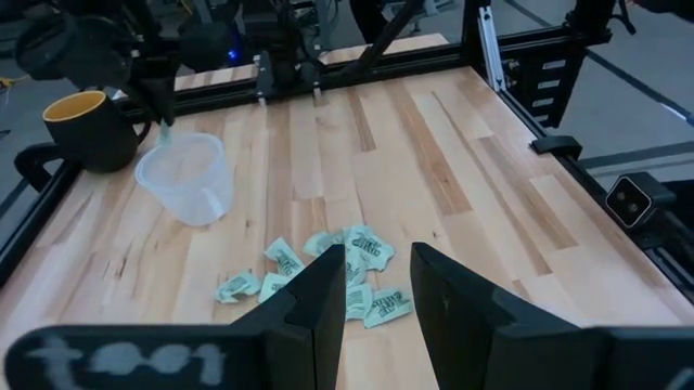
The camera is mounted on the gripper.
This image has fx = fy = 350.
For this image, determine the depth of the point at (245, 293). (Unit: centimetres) approximately 37.5 centimetres
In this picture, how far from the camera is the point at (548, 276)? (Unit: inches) approximately 14.0 inches
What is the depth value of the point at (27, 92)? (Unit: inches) approximately 122.6 inches
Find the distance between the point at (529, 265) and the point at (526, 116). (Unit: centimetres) approximately 29.6 centimetres
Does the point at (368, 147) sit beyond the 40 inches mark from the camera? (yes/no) no
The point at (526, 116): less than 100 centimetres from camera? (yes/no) yes
